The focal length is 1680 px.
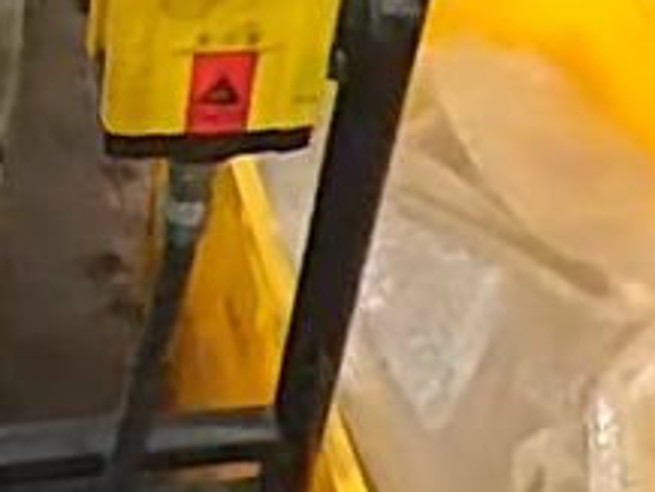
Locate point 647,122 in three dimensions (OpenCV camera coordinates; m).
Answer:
(0.206, -0.081, 1.121)

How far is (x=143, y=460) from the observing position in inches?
30.04

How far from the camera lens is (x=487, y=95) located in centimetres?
113.9

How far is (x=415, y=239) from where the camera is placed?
3.382 feet

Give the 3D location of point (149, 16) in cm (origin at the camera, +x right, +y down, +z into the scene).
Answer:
(-5.4, -6.9, 50.5)

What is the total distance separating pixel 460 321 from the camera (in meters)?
1.01

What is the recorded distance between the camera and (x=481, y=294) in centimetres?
100.8

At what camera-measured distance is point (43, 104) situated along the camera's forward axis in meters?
2.08

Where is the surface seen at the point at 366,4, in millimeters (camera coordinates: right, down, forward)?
(12, -78, 546)

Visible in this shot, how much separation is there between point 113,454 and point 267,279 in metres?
0.23

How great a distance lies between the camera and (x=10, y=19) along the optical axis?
93.2 cm

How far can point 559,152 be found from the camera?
44.27 inches

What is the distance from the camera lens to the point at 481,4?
1160mm
